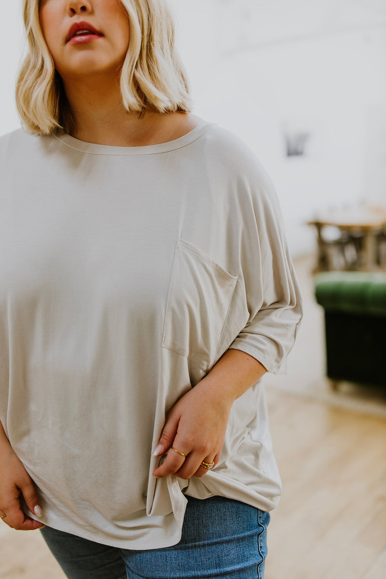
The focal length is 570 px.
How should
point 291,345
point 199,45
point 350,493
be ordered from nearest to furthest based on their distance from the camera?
1. point 291,345
2. point 350,493
3. point 199,45

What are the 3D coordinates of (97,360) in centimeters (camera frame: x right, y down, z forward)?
(-15, 11, 86)

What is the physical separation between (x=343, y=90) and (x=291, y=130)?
122 cm

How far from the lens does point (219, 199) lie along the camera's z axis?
879mm

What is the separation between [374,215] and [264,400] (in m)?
6.97

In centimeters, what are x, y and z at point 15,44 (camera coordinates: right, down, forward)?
(-146, -202, 466)

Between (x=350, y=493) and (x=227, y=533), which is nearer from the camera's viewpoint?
(x=227, y=533)

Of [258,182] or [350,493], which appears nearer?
[258,182]

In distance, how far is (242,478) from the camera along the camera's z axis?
0.96 m

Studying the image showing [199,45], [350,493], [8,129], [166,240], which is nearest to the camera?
[166,240]

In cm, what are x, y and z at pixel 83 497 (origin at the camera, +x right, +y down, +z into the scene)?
(-18, 35, 94)

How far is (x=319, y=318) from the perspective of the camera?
5.49 metres

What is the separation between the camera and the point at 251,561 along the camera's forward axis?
0.93 metres

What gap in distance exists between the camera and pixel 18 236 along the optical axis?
0.91m

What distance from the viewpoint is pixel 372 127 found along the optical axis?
9.16 m

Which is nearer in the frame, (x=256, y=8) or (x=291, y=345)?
(x=291, y=345)

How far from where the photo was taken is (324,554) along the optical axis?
7.44 ft

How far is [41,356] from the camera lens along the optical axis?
90 cm

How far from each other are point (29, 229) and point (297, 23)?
309 inches

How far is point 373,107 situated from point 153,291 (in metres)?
9.21

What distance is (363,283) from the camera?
340 centimetres

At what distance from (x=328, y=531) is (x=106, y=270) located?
199 cm

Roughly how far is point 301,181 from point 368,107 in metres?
1.71
